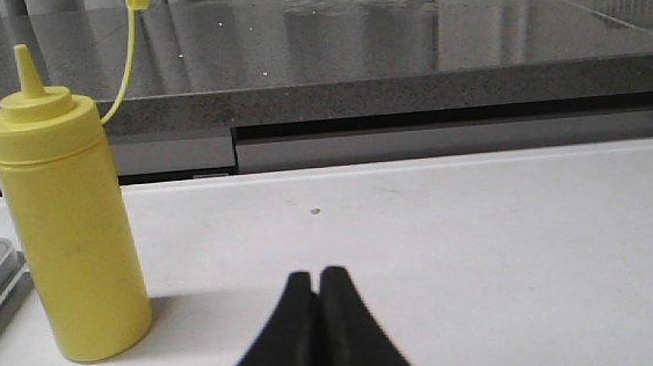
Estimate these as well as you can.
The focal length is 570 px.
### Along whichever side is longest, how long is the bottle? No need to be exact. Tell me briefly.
Roughly 20 cm at its longest.

